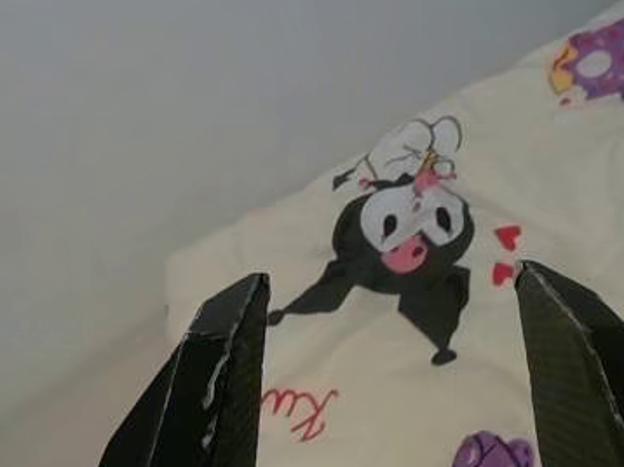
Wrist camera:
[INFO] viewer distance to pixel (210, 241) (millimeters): 764
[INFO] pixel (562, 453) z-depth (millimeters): 95
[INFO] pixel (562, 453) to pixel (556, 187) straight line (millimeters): 477
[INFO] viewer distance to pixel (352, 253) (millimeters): 635
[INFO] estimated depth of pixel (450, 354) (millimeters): 505
